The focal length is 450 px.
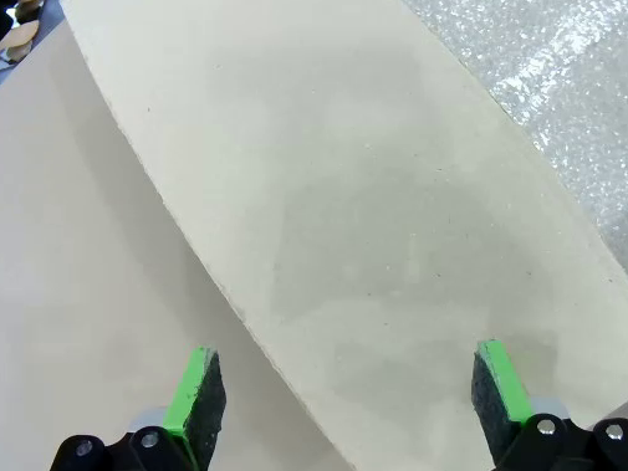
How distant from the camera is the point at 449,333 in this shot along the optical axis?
0.15 metres

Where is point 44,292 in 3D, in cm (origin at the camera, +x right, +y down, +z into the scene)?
(-19.0, 4.0, 27.6)

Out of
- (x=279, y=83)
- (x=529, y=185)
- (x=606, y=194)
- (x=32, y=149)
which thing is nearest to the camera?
(x=529, y=185)

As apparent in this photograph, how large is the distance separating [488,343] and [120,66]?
0.651 ft

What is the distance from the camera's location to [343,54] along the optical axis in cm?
15.5

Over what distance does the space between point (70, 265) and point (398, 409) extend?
0.23m

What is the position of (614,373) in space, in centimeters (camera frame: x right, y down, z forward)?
(10.4, 4.9, 12.7)

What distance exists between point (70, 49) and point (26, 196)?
11.6 cm

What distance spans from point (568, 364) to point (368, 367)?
0.07m

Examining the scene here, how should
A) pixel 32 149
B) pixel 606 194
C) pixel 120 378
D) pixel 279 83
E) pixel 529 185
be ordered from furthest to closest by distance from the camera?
1. pixel 32 149
2. pixel 120 378
3. pixel 606 194
4. pixel 279 83
5. pixel 529 185

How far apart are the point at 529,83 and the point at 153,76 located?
0.20 m

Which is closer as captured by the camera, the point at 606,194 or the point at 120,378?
the point at 606,194

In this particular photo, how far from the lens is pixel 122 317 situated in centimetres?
26.3

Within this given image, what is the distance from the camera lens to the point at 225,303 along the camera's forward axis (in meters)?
0.25

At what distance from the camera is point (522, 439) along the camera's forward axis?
86mm

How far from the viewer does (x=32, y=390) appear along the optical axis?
273 mm

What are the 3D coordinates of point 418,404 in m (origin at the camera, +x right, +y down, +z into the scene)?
(0.038, 0.062, 0.154)

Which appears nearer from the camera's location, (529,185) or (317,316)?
(529,185)

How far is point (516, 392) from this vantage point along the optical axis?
0.10 meters

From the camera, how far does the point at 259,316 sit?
17.4cm

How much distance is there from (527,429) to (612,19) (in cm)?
26.2

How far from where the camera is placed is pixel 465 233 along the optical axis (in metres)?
0.14

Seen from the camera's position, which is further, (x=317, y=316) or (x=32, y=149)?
(x=32, y=149)
